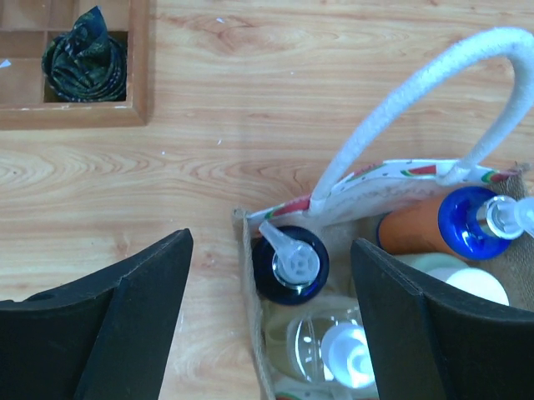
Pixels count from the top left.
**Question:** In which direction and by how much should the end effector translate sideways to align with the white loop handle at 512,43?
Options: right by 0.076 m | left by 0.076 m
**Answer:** right by 0.076 m

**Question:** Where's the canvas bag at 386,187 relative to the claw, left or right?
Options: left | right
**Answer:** right

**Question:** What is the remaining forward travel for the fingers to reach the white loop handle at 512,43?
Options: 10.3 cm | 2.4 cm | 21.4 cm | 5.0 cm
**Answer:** 2.4 cm

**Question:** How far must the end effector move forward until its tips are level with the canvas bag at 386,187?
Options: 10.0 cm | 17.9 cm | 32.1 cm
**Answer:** 10.0 cm

